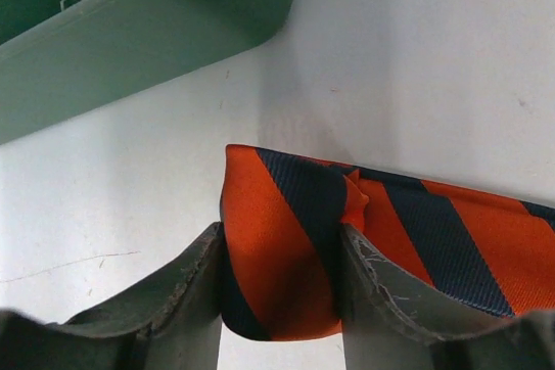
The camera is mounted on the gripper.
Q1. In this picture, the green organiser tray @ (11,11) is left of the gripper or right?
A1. I'm going with left.

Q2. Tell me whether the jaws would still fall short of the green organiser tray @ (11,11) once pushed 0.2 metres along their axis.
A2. No

